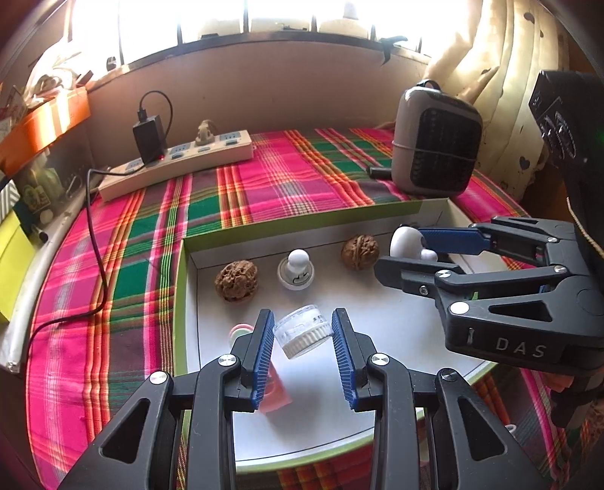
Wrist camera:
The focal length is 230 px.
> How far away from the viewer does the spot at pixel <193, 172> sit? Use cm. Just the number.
28.9
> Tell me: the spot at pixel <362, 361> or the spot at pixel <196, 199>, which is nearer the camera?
spot at pixel <362, 361>
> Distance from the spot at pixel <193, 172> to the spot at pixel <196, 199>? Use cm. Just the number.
7.9
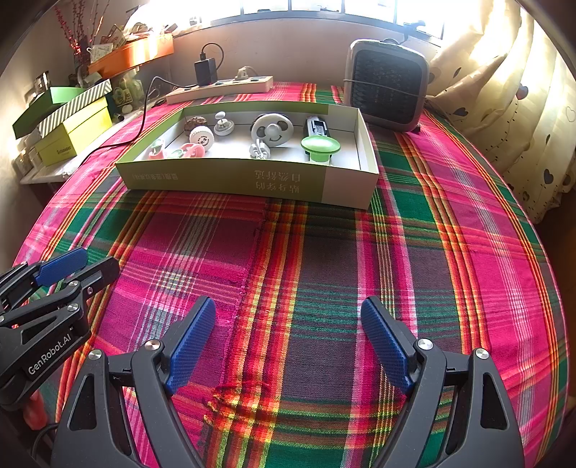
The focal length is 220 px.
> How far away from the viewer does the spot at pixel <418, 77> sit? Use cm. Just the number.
18.8
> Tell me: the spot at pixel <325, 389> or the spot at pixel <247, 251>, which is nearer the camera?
spot at pixel <325, 389>
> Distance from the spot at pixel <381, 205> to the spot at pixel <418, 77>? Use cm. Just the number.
20.6
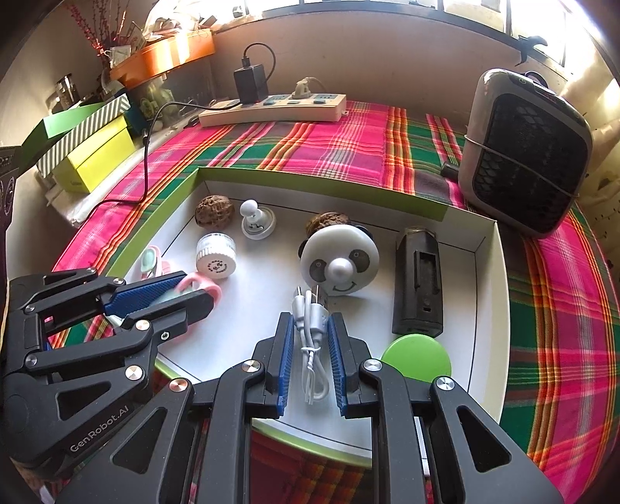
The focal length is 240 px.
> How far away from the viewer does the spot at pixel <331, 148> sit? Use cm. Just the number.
24.6
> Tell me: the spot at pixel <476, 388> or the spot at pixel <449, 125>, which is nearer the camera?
spot at pixel <476, 388>
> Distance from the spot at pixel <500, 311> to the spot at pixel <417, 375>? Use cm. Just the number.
6.1
